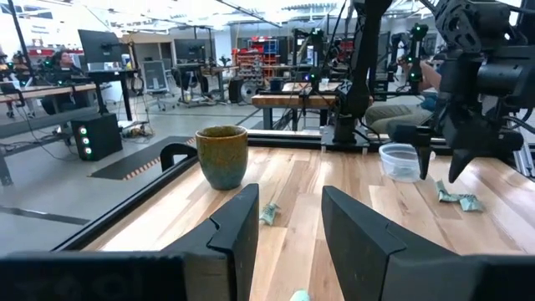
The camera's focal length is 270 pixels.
What does the brown opaque cup measure lengthwise? Tell me briefly.
Answer: I make the brown opaque cup about 132 mm.
Can the hand, opened 60 mm, get around the brown opaque cup? Write 1 for yes and 0 for no.
Answer: 0
i need the depth for the brown opaque cup
Tell me briefly.
Answer: Roughly 497 mm.
